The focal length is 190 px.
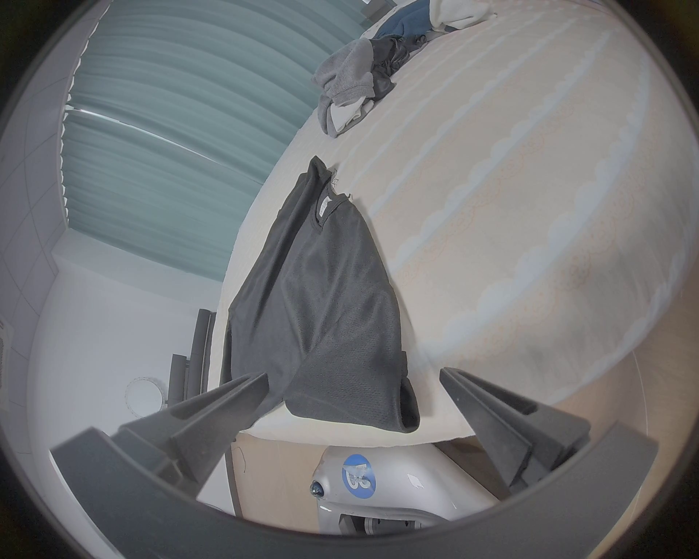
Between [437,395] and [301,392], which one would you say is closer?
[437,395]

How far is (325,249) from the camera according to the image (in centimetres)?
23.1

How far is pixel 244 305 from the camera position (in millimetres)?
481

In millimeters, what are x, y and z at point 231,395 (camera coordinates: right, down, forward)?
(-48, 48, 63)

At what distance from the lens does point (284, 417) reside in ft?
0.733

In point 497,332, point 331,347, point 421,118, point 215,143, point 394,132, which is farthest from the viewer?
point 215,143

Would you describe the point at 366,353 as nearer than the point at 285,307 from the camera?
Yes

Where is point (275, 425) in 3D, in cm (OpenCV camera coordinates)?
(-11.6, 23.1, 24.1)

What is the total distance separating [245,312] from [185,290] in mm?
2471

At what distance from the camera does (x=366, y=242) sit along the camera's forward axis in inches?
7.28

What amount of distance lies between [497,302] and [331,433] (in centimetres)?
19.6

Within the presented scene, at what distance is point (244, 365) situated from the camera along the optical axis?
1.192ft

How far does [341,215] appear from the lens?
0.740 ft

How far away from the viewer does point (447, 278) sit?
0.121 metres

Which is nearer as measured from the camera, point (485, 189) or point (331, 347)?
point (485, 189)

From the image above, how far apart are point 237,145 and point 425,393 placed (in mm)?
1870

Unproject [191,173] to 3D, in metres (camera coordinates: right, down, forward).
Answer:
(-1.418, -0.954, 1.242)

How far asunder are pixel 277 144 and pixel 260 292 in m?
1.495

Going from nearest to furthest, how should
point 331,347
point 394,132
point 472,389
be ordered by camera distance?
1. point 472,389
2. point 331,347
3. point 394,132

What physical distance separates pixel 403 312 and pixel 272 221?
536 mm

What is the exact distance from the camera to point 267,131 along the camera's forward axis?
1184 millimetres

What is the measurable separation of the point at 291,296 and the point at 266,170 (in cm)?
165.8

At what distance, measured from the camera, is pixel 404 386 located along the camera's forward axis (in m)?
0.110
